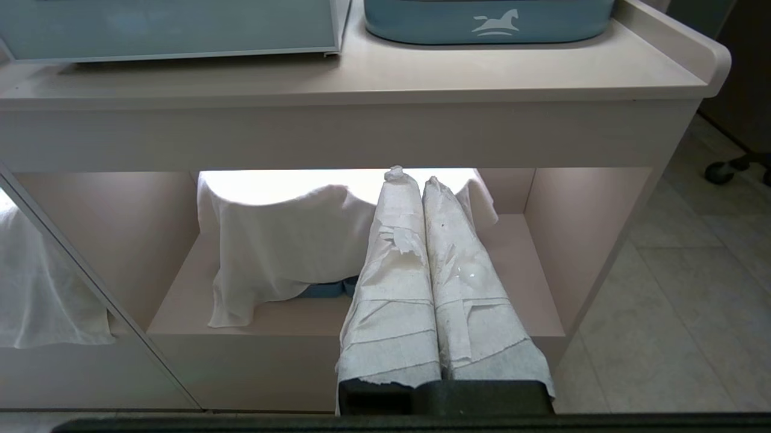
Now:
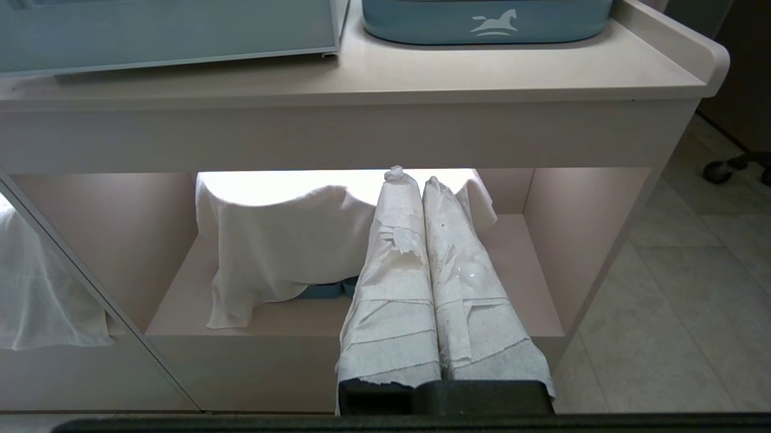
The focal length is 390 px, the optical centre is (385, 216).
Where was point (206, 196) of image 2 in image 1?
[208, 195]
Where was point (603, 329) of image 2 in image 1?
[604, 329]
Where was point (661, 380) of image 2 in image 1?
[661, 381]
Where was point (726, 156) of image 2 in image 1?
[727, 156]
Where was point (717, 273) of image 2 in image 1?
[718, 274]
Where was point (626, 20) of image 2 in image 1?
[627, 20]
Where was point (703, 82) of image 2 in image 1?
[705, 82]
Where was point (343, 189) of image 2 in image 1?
[344, 188]
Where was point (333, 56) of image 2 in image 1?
[335, 56]
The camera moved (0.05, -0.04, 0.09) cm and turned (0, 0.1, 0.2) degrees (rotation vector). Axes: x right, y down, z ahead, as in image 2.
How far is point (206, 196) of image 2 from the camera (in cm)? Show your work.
In image 1: (208, 195)
Lens distortion: small
With the camera's turn undone = (208, 195) rotated by (0, -0.1, -0.2) degrees = (207, 196)
Shift in x = 207 - 206 = 1 px, too small to triangulate
Depth by eye ≈ 72.5 cm
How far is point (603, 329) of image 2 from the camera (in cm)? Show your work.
In image 1: (604, 329)
Lens distortion: small
With the camera's turn undone = (604, 329) rotated by (0, -0.1, -0.2) degrees = (603, 328)
Shift in y = 328 - 329 = -1 px, too small to triangulate
Depth by eye ≈ 118.3 cm
